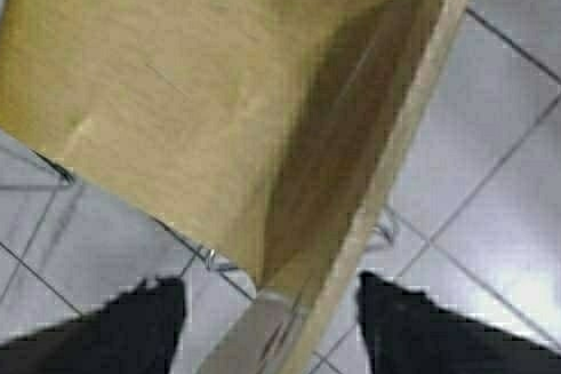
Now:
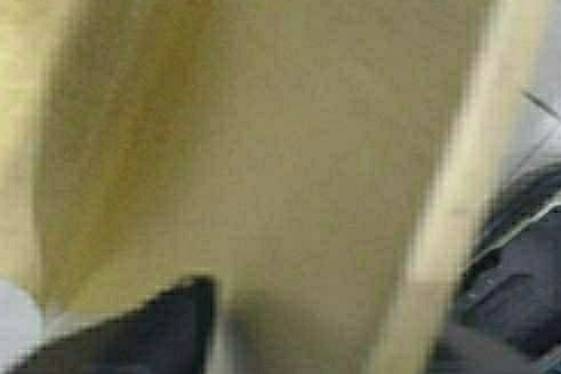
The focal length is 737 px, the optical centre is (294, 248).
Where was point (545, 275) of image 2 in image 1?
out of view
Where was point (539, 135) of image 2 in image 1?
out of view
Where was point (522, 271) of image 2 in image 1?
out of view
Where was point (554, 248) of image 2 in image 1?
out of view
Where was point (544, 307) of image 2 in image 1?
out of view
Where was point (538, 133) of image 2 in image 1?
out of view
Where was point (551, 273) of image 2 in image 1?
out of view
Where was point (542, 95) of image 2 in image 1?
out of view
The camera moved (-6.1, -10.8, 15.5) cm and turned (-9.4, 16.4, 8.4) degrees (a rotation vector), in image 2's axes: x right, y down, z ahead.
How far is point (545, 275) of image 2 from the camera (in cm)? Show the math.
In image 1: out of view, so can't triangulate
Depth ~ 95.3 cm
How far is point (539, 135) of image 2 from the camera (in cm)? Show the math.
In image 1: out of view, so can't triangulate
Depth ~ 86.0 cm
